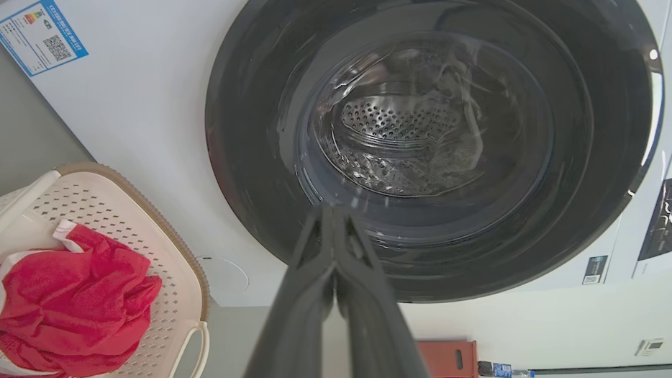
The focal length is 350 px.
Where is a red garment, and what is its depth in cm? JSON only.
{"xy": [71, 325], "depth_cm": 38.0}
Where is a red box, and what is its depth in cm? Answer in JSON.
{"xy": [449, 357], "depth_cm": 138.8}
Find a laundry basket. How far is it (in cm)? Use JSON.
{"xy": [84, 195], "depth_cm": 41.8}
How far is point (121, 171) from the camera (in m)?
0.517
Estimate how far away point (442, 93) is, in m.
0.412
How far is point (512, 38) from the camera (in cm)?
32.1
